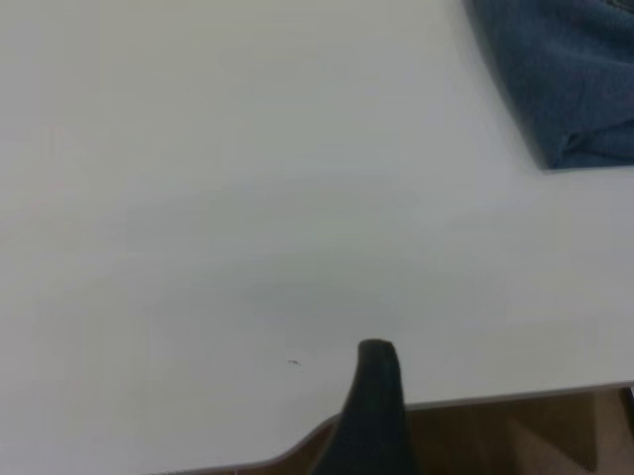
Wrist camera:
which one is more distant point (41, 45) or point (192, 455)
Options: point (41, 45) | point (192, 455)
point (41, 45)
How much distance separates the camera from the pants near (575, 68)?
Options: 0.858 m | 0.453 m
0.453 m
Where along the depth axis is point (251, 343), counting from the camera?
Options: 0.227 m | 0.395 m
0.395 m
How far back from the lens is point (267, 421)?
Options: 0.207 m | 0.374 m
0.374 m
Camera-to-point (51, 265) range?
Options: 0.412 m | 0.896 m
0.412 m
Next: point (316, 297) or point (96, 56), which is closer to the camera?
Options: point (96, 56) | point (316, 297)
point (316, 297)
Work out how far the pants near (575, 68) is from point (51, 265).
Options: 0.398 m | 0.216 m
0.398 m
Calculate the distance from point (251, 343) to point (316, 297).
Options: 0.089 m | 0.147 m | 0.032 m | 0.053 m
0.053 m
